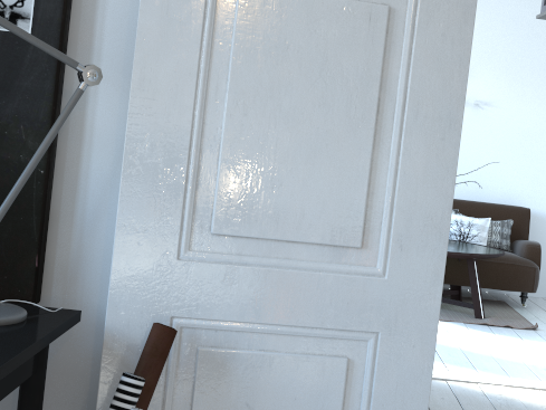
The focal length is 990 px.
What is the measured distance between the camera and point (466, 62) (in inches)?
78.6

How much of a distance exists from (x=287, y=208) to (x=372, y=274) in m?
0.22

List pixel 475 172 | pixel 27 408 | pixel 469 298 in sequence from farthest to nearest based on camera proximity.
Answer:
pixel 475 172
pixel 469 298
pixel 27 408

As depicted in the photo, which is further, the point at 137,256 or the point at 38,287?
the point at 38,287

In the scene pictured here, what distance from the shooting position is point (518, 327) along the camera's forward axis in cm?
715

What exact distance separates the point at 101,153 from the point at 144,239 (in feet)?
0.86

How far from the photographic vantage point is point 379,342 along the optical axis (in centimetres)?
202

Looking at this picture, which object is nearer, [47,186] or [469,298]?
[47,186]

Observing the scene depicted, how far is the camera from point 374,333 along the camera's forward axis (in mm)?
2019

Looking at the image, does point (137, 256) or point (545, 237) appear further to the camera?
point (545, 237)

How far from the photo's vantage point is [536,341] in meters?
6.67

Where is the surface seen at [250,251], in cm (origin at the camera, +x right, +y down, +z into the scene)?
(-4, 9, 198)

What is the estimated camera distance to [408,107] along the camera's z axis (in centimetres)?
199

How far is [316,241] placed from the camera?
1989 mm

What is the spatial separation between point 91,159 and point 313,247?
1.66ft

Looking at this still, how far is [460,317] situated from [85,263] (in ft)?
18.3

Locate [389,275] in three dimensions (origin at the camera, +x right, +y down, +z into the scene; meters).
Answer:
(0.24, 0.14, 2.01)

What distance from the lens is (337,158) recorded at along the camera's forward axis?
6.50ft

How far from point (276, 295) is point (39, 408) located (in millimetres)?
492

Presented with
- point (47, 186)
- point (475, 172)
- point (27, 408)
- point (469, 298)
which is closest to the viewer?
point (27, 408)

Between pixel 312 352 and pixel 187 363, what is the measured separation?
0.25 metres

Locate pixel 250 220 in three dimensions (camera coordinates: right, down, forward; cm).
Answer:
(-4, 3, 197)

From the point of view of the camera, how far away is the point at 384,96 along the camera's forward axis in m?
1.99
